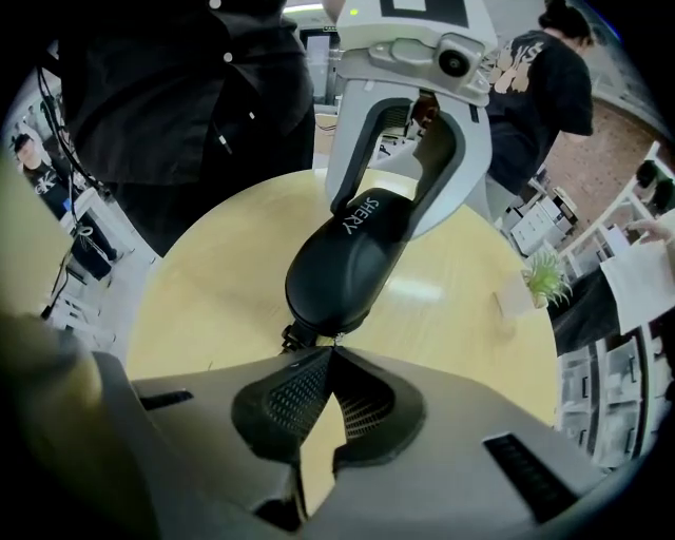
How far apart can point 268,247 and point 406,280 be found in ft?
0.497

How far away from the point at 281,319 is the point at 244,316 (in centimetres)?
3.3

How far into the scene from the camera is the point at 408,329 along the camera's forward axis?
0.132m

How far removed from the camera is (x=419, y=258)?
0.175m

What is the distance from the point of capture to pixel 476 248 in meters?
0.198

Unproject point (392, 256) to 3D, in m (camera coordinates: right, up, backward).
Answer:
(0.042, 0.010, -0.117)

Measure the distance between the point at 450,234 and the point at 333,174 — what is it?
204 mm

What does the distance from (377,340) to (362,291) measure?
5.6cm

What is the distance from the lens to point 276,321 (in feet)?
0.416

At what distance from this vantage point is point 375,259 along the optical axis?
0.348 feet

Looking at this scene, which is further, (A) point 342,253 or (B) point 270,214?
(B) point 270,214

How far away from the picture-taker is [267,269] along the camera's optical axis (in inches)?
5.90

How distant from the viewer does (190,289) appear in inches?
5.07

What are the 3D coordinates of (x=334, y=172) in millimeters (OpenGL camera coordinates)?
(-1, 65, -96)

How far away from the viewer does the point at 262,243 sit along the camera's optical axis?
0.166 meters

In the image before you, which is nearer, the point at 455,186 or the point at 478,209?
the point at 455,186

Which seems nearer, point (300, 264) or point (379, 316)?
point (300, 264)
